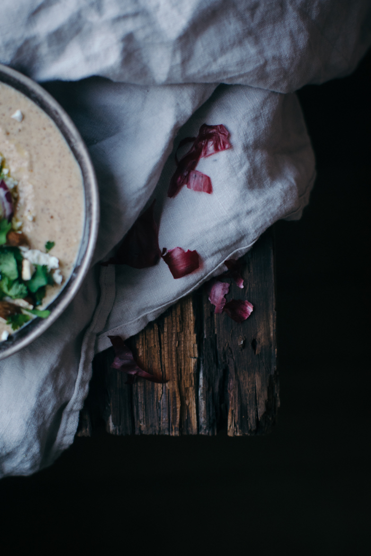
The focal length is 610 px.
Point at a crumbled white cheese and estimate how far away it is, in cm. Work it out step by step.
Pixel: (40, 258)
Edge pixels: (19, 248), (59, 265)
Apparent size = √((59 − 19)² + (265 − 248)²) = 43 px
True size ≈ 2.9 cm
Distance = focal length × true size ÷ apparent size = 610 × 2.9 ÷ 43 = 41.1 cm
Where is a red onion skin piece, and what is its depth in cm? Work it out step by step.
Pixel: (197, 152)
Edge pixels: (167, 196), (222, 125)
Apparent size = √((222 − 167)² + (196 − 125)²) = 90 px
True size ≈ 6.5 cm
Distance = focal length × true size ÷ apparent size = 610 × 6.5 ÷ 90 = 44.1 cm
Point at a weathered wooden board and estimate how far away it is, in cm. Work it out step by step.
Pixel: (198, 365)
Edge pixels: (79, 433), (274, 310)
Apparent size = √((274 − 79)² + (433 − 310)²) = 231 px
True size ≈ 18.2 cm
Distance = focal length × true size ÷ apparent size = 610 × 18.2 ÷ 231 = 48.1 cm
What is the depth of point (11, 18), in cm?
39.8
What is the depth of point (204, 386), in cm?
48.1
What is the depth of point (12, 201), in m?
0.41
